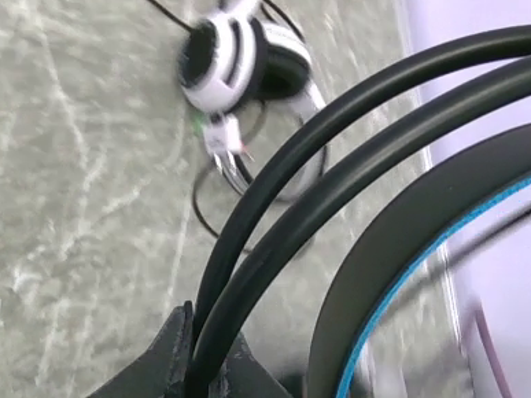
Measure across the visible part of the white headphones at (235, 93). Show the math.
Physical size: about 13.0 cm
Endpoints: (201, 125), (298, 37)
Apparent size = sqrt((298 - 201)^2 + (125 - 37)^2) = 131 px
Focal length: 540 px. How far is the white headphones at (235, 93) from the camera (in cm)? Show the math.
Distance from the camera = focal length * physical size / apparent size = 540 * 13.0 / 131 = 53.6 cm
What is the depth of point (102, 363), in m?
0.491
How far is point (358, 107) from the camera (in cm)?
11.5
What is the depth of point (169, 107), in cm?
56.1
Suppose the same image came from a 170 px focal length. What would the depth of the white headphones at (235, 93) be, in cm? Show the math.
Distance from the camera = focal length * physical size / apparent size = 170 * 13.0 / 131 = 16.9 cm
